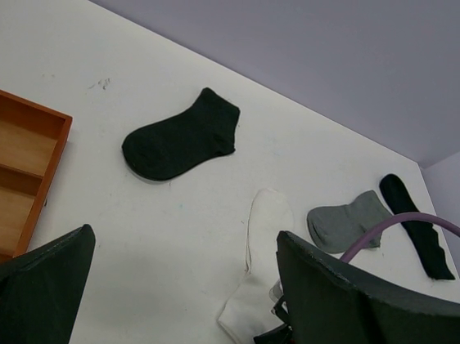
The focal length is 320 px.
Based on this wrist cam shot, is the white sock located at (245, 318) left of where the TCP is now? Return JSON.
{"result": false}
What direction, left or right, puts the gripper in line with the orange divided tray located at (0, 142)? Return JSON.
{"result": "left"}
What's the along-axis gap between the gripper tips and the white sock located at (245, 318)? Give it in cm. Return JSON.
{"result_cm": 6.7}
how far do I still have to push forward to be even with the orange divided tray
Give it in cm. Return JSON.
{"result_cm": 19.7}
